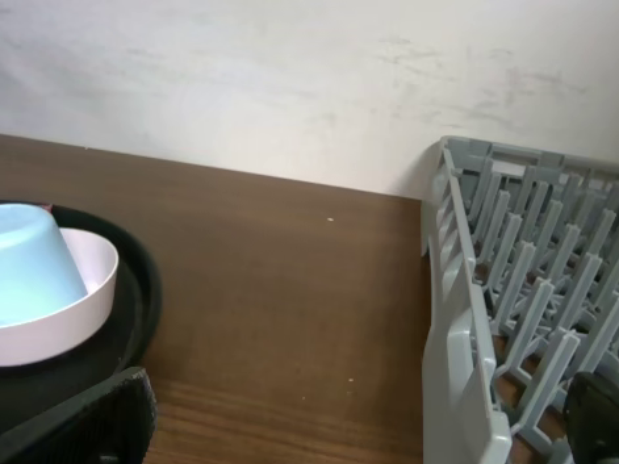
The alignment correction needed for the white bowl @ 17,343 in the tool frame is 20.9 centimeters to the left and 9.8 centimeters down.
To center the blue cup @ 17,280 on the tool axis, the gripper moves 20.7 centimeters to the left and 6.2 centimeters down.
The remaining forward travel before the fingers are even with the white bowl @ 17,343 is 13.6 centimeters.
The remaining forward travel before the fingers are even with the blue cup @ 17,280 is 15.0 centimeters.
